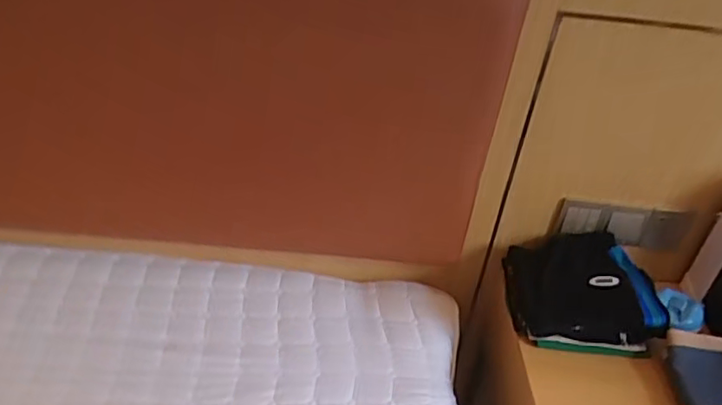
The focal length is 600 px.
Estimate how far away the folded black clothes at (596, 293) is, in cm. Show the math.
Edge pixels: (507, 307), (666, 307)
Real size ≈ 30.5 cm
Size in the image = 666 − 507 = 159 px
Distance from the camera = focal length × real size / size in the image = 600 × 30.5 / 159 = 115.1 cm
